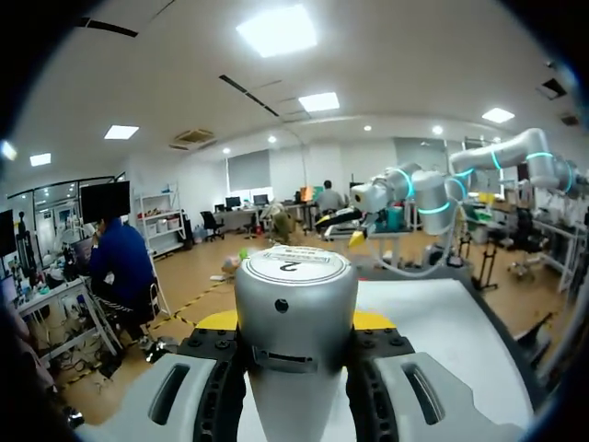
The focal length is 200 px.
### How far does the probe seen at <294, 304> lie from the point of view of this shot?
0.06 metres

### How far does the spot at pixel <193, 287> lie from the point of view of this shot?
2.29 metres

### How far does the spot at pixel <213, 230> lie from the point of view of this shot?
5.20 metres

